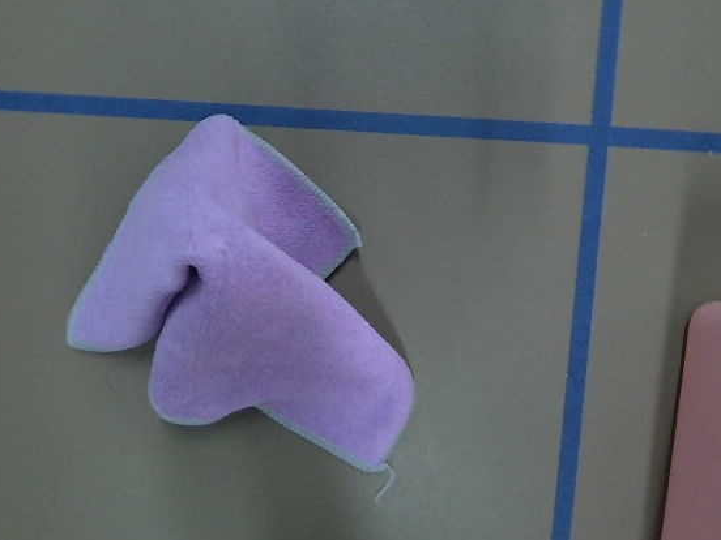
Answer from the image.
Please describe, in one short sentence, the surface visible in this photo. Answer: It is a flat, greyish surface marked with intersecting blue lines.
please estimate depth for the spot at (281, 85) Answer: Its depth is about 0.310 metres.
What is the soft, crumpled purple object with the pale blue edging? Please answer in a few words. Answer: A purple cleaning cloth
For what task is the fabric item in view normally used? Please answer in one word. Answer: Cleaning
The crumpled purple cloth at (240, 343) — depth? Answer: 0.262 metres from the camera.
